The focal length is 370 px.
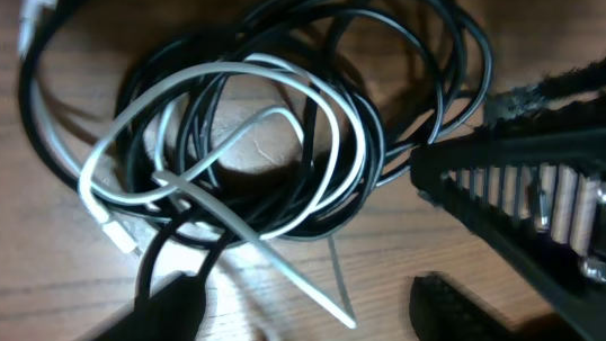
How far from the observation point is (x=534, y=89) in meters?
0.16

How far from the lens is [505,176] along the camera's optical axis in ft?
0.32

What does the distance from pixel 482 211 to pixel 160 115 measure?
0.12 m

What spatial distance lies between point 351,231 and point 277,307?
0.06m

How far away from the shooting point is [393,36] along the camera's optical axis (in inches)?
6.50

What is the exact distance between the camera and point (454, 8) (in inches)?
6.14

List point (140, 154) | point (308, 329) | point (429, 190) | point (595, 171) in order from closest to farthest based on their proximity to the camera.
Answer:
point (595, 171) → point (429, 190) → point (140, 154) → point (308, 329)

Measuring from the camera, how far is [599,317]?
0.08 m

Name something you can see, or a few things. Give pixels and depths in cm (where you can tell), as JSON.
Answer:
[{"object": "white cable", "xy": [232, 138]}, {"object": "black coil", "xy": [399, 95], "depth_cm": 17.7}]

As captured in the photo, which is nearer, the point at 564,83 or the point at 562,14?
the point at 564,83

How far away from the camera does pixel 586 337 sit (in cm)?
8.3

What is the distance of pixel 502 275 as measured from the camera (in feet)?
0.83

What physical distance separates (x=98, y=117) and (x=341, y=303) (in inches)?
6.45

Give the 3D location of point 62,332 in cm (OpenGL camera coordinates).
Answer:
(-11.6, -7.8, -17.9)

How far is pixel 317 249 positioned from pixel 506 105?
0.12m

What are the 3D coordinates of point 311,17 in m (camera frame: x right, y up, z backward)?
(0.003, 0.060, -0.142)

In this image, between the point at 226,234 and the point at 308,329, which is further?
the point at 308,329

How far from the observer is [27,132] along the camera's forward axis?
0.434ft
